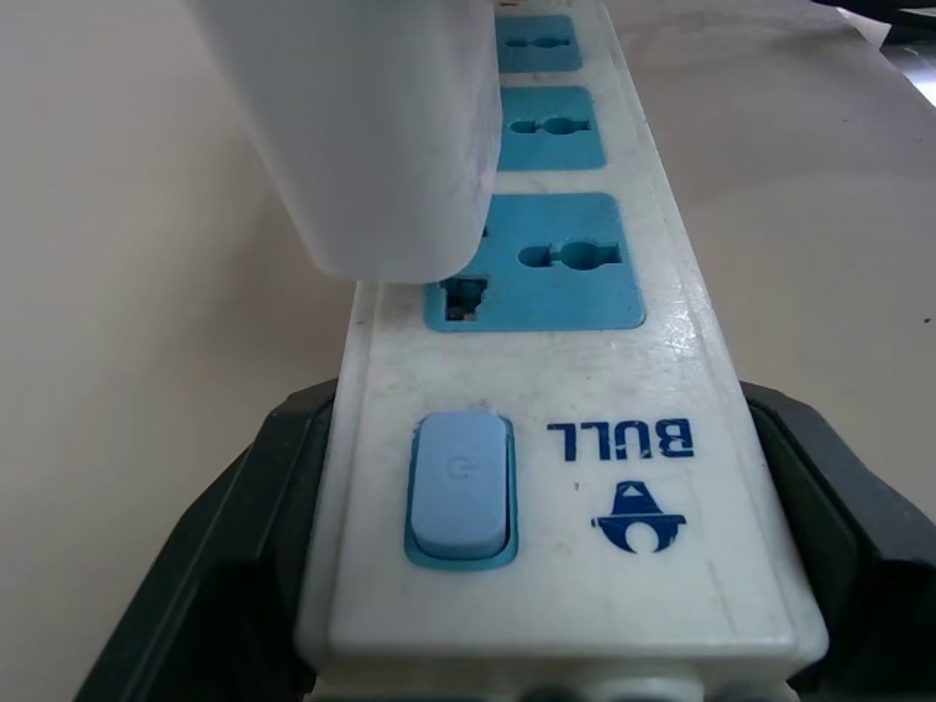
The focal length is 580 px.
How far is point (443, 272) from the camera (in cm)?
7.5
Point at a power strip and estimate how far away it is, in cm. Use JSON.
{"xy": [629, 417], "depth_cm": 7.2}
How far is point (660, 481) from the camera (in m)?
0.07
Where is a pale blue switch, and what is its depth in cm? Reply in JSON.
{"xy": [459, 508], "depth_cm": 6.3}
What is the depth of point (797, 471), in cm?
6.7
